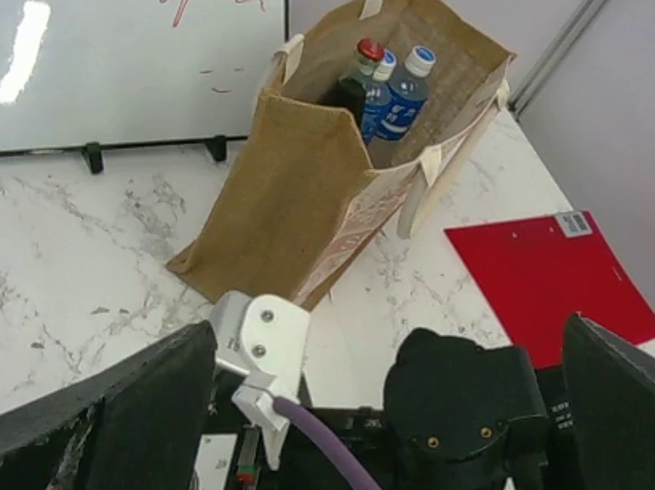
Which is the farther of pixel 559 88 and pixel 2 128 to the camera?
pixel 559 88

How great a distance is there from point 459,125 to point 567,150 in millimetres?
524

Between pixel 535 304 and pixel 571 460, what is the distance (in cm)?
57.0

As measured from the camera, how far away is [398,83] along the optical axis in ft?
2.390

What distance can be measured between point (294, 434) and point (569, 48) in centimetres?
100.4

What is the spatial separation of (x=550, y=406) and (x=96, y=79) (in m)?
0.584

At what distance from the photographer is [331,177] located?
1.680ft

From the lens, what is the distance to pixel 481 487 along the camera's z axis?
0.288 m

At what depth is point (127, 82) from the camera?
694 mm

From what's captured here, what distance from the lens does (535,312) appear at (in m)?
0.826

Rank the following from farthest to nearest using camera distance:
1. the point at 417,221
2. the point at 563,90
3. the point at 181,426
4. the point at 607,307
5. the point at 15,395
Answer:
the point at 563,90 > the point at 607,307 > the point at 417,221 > the point at 15,395 > the point at 181,426

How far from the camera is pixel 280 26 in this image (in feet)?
2.521

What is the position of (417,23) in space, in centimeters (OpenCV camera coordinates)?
(10.5, -25.6, 71.8)

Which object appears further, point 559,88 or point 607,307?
point 559,88

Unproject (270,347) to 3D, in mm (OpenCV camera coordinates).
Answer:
(-24, 45, 280)

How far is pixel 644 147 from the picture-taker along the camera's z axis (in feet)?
3.196

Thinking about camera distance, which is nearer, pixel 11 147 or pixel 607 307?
pixel 11 147

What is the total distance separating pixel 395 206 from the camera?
23.10 inches

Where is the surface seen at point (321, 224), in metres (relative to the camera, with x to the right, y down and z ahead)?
(-0.004, -0.017, 0.536)

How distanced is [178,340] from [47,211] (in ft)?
1.914

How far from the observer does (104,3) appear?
66.2 cm

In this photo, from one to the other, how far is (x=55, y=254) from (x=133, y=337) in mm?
114

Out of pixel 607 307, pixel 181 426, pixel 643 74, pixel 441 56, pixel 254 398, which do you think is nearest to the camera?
pixel 181 426
